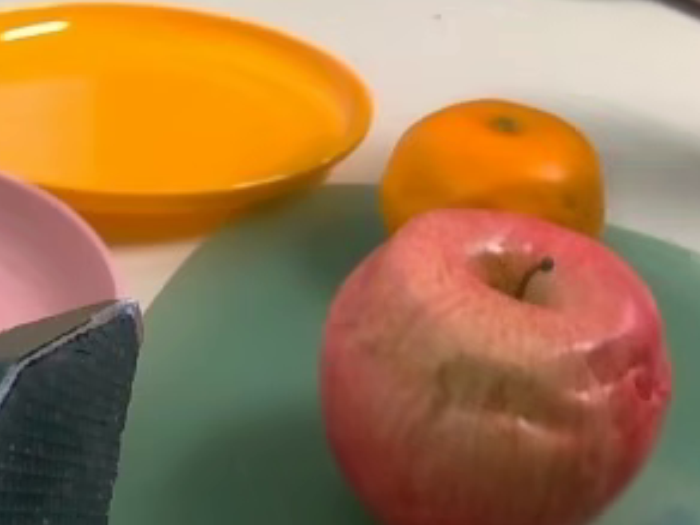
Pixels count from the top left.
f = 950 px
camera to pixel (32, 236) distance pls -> About 0.296 meters.
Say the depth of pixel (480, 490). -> About 0.190 meters.
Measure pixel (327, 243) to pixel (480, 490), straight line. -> About 0.162 meters.
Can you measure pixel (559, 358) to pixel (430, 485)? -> About 0.037 meters.
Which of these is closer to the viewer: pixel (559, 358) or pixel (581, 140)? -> Pixel (559, 358).
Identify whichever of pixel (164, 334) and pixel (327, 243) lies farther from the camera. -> Pixel (327, 243).
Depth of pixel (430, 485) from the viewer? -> About 0.193 meters.
